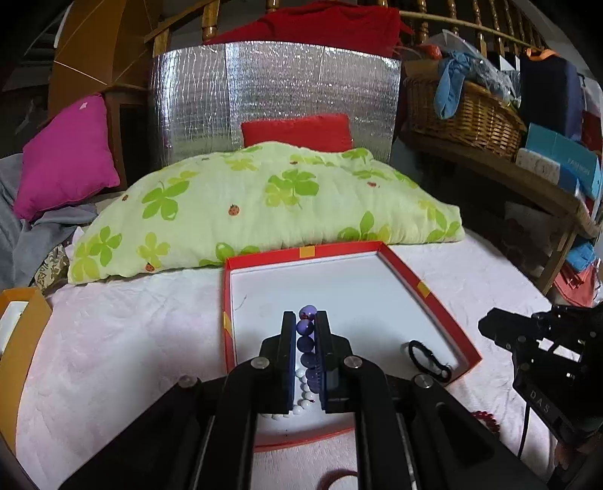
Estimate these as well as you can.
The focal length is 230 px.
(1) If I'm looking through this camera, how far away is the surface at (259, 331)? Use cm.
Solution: 26.1
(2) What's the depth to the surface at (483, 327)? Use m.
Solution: 0.144
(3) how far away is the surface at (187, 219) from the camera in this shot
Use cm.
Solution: 33.6
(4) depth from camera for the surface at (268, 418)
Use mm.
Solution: 173
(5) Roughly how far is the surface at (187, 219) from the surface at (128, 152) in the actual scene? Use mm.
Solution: 630
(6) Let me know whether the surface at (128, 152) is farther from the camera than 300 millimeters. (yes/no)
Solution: yes
